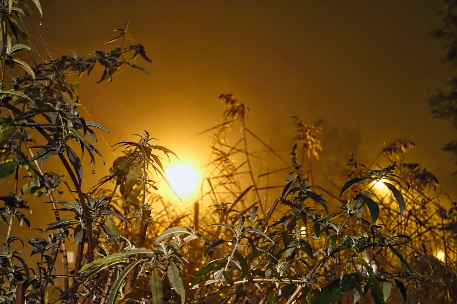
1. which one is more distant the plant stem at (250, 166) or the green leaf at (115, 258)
The plant stem
